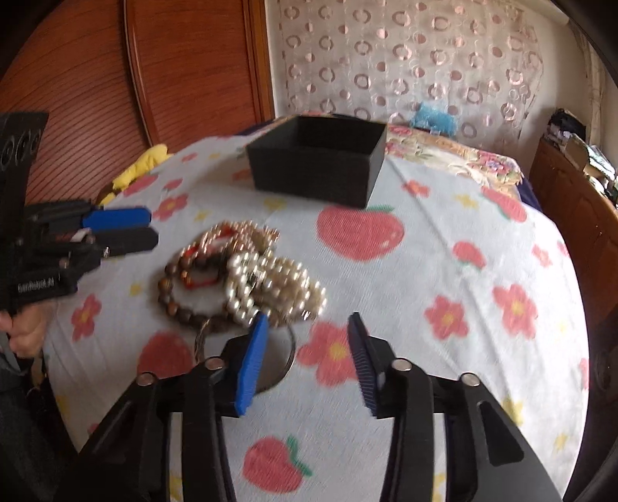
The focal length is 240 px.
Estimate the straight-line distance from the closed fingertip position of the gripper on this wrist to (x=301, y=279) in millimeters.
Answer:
35

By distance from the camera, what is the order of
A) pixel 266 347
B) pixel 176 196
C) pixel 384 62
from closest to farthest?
pixel 266 347 < pixel 176 196 < pixel 384 62

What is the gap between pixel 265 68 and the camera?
163.9 cm

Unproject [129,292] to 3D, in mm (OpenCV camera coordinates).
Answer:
(-164, 30, 172)

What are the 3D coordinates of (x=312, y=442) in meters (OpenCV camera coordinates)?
(0.002, 0.097, 0.099)

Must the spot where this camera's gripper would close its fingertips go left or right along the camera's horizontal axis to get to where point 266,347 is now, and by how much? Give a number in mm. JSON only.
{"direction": "left", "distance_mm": 27}

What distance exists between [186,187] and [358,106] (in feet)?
6.483

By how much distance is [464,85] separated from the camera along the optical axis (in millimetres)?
1155

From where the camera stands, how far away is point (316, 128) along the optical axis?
0.957 feet

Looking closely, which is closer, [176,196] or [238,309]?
[238,309]

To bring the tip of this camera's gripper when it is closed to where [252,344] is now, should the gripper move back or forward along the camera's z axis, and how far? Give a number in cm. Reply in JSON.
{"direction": "back", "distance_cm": 4.2}

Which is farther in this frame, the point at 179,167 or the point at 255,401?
the point at 179,167

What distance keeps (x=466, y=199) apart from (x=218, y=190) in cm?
30.2

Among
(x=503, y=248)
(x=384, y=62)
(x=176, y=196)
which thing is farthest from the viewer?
(x=384, y=62)

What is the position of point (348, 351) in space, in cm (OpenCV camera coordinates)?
(2.5, 5.5, 13.4)

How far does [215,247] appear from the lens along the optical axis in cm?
20.1

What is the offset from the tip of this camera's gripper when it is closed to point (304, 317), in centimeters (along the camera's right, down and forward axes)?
(-0.3, 0.0, 1.9)

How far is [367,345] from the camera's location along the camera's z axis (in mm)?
87

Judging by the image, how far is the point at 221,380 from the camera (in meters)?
0.067

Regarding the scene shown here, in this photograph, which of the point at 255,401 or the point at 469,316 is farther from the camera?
the point at 469,316

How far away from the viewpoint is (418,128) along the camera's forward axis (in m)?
1.504

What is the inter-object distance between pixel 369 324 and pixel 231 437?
0.362ft

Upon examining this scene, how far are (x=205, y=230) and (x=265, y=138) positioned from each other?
0.124m

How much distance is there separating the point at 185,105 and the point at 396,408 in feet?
3.771

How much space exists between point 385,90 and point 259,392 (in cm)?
212.2

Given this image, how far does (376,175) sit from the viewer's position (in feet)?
0.814

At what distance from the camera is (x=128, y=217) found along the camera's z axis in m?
0.147
